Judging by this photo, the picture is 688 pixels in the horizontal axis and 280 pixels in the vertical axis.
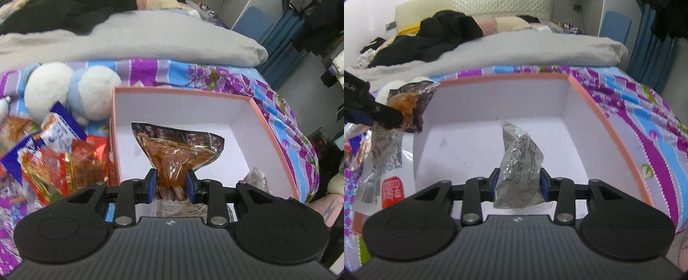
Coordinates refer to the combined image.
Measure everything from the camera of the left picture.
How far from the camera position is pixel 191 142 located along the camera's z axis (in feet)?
0.532

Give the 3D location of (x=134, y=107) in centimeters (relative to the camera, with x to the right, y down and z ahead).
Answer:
(-7.2, -5.2, 30.0)

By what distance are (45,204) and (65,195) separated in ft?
0.116

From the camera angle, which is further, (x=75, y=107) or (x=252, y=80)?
(x=252, y=80)

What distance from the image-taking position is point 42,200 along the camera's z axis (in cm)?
16.3

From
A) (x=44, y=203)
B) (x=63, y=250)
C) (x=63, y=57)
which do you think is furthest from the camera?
(x=63, y=57)

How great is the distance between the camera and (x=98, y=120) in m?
0.313

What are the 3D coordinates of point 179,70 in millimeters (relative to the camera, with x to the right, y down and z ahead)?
(24, -191, 453)

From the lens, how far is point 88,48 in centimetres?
36.2

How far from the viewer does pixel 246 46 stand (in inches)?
28.86

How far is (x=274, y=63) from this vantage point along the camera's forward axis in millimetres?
1758

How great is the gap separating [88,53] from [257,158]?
530 millimetres

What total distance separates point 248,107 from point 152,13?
2.085ft

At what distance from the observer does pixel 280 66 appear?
5.606 ft

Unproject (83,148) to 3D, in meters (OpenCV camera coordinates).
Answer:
(-0.152, 0.023, 0.250)

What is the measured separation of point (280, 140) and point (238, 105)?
1.003 ft

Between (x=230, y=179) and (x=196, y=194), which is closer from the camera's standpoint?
(x=196, y=194)

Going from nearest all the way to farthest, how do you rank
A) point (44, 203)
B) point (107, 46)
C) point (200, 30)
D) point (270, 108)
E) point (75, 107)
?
point (44, 203), point (75, 107), point (107, 46), point (270, 108), point (200, 30)

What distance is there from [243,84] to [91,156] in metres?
0.558

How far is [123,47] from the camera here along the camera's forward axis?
40.2 centimetres

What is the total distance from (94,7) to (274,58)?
2.263 meters

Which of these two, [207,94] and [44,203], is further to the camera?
[207,94]

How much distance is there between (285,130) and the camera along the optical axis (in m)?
0.550
